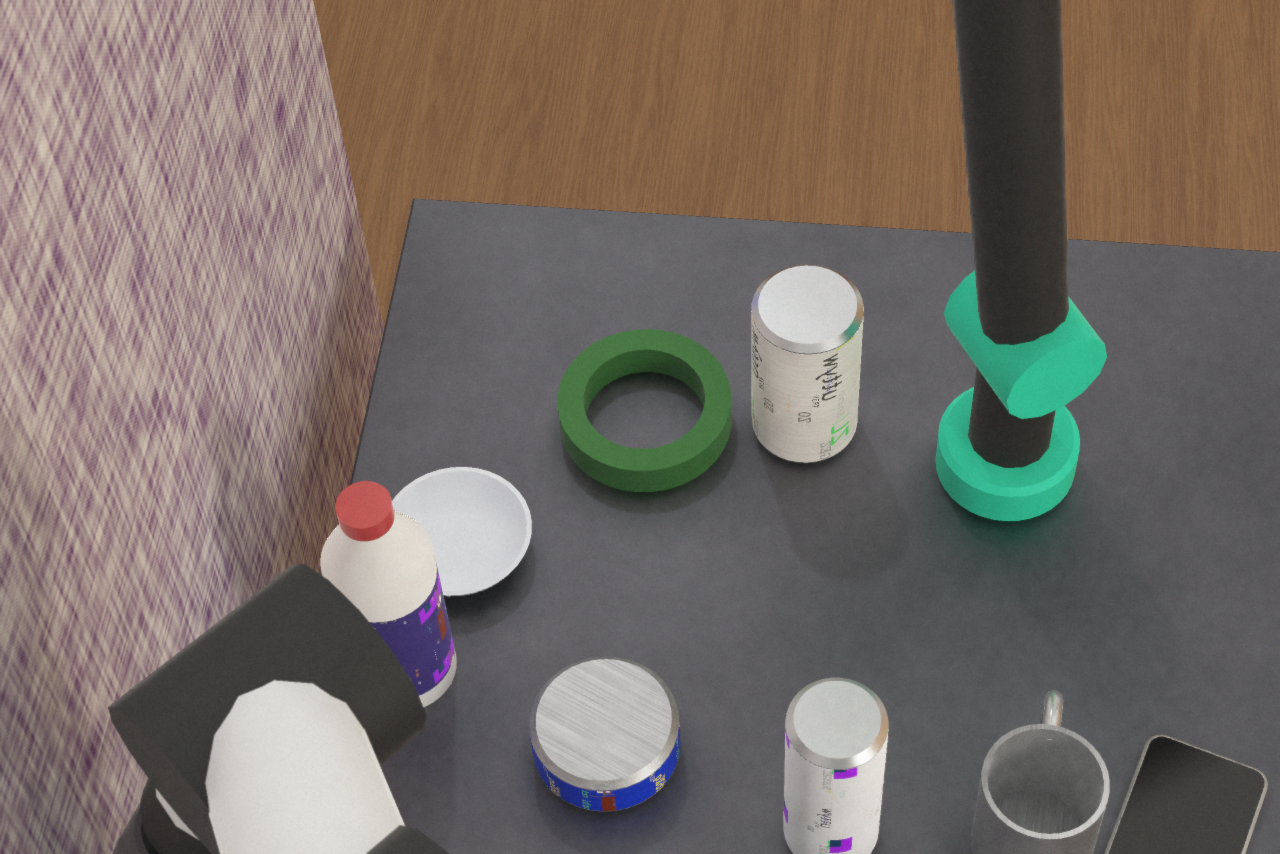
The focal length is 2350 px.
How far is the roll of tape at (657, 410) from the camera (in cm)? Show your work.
Actual size: about 10.7 cm
Opposite edges: (558, 410), (730, 410)
Apparent size = 730 - 558 = 172 px
Depth = focal length * actual size / apparent size = 2350 * 10.7 / 172 = 146.2 cm
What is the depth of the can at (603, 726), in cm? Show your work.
Actual size: about 8.8 cm
Opposite edges: (598, 657), (610, 810)
Apparent size = sqrt((610 - 598)^2 + (810 - 657)^2) = 153 px
Depth = focal length * actual size / apparent size = 2350 * 8.8 / 153 = 135.2 cm
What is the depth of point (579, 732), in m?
1.32
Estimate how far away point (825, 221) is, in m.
2.58
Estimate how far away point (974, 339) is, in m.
1.33
